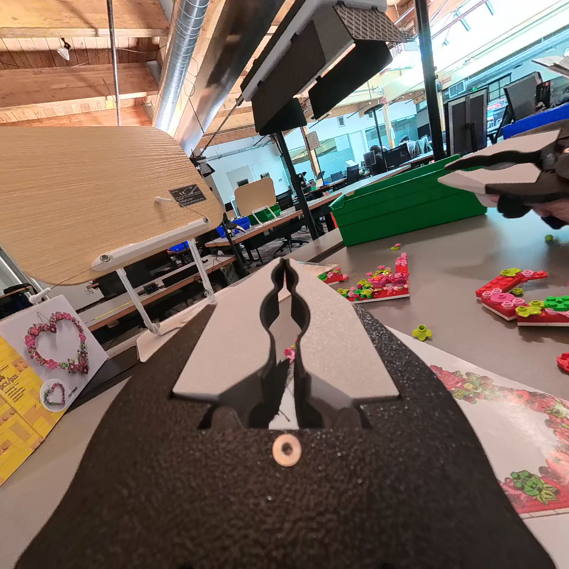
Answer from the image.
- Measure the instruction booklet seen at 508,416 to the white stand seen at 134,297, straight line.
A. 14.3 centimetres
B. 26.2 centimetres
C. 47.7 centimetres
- C
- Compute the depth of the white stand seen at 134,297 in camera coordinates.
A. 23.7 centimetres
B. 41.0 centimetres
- B
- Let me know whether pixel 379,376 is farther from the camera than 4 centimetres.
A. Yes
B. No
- A
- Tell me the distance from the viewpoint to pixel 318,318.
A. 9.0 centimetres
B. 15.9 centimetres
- A
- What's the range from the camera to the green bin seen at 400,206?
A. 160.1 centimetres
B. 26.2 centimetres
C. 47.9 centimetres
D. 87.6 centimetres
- C
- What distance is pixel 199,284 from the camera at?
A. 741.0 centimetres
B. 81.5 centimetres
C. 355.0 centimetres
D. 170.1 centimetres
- D
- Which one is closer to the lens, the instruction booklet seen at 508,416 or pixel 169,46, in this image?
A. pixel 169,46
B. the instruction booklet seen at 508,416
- B
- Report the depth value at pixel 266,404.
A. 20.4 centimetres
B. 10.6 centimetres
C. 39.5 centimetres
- A
